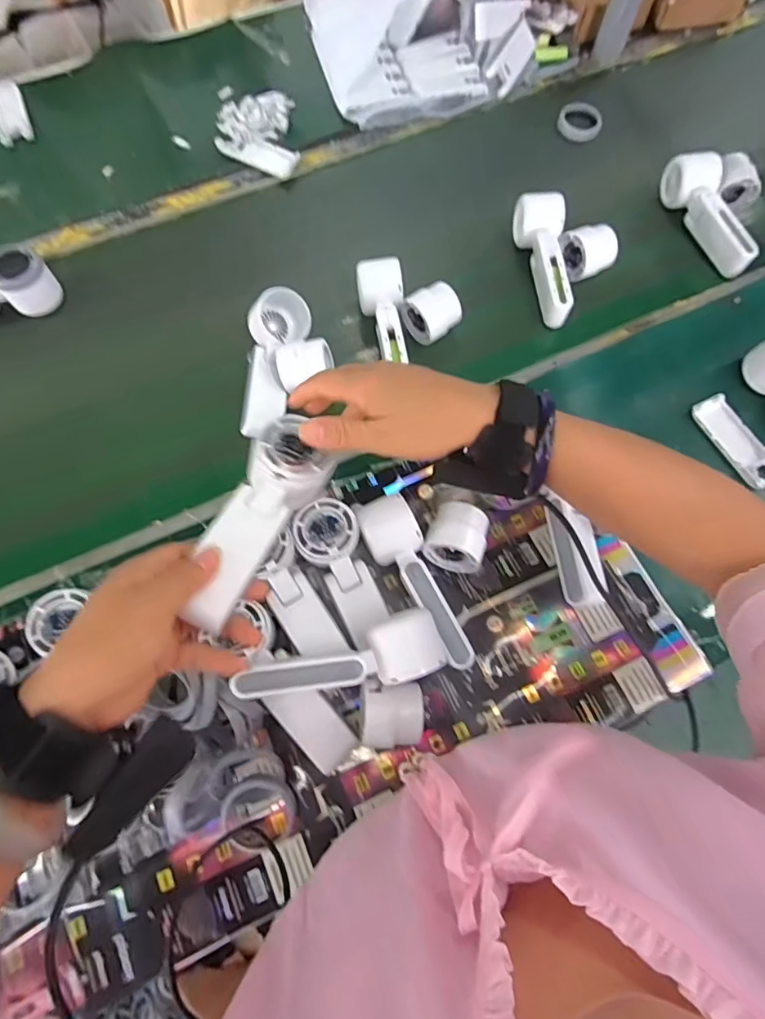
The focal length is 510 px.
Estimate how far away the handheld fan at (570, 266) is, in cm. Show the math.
Endpoints: (555, 192), (555, 330)
Real size ≈ 16.5 cm
Size in the image = 330 − 192 = 138 px
Depth = focal length × real size ÷ size in the image = 510 × 16.5 ÷ 138 = 61.0 cm
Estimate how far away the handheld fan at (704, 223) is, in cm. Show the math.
Endpoints: (728, 153), (728, 279)
Real size ≈ 15.7 cm
Size in the image = 279 − 153 = 126 px
Depth = focal length × real size ÷ size in the image = 510 × 15.7 ÷ 126 = 63.5 cm
